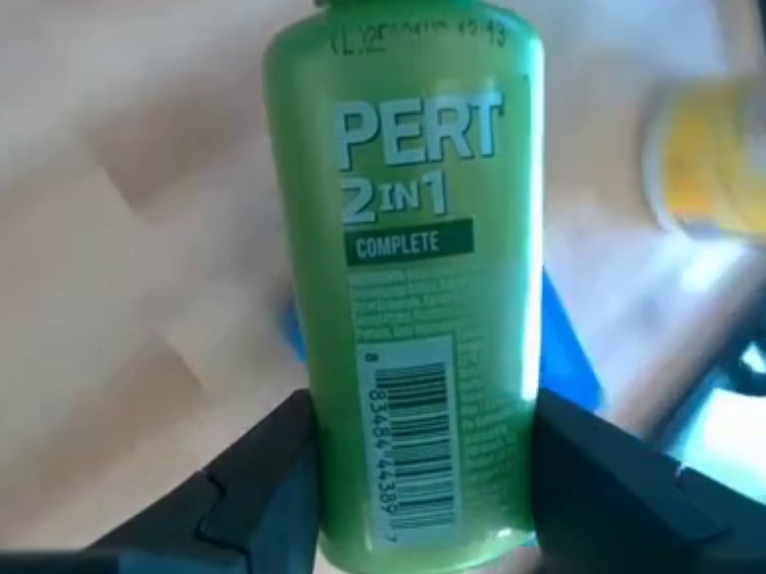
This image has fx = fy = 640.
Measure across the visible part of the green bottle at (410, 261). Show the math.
Actual size ≈ 3.4 cm
Endpoints: (293, 261), (541, 261)
Size in the image = 541 − 293 = 248 px
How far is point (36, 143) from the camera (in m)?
0.219
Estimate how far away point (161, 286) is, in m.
0.251
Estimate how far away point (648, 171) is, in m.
0.404
